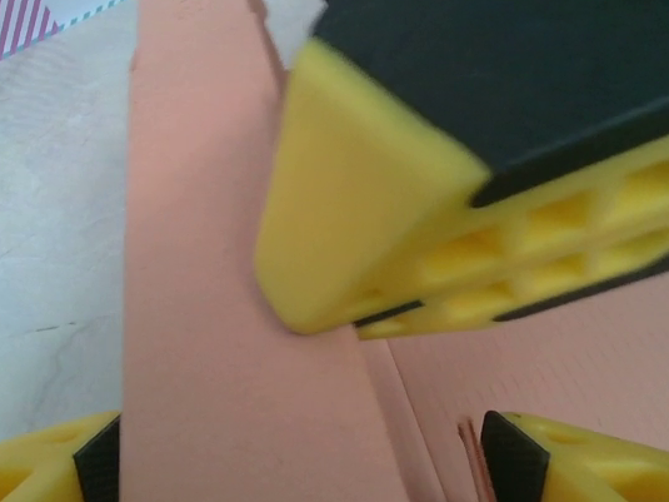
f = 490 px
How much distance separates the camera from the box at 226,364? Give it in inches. 2.9 inches
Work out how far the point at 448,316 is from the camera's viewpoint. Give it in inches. 3.2 inches
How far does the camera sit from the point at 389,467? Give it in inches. 2.4 inches
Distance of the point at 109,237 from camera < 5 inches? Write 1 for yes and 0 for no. 0
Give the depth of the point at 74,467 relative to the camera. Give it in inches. 2.7 inches
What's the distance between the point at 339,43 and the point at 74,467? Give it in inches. 2.7 inches
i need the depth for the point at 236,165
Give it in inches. 3.8 inches
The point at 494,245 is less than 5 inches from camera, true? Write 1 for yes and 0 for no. 1
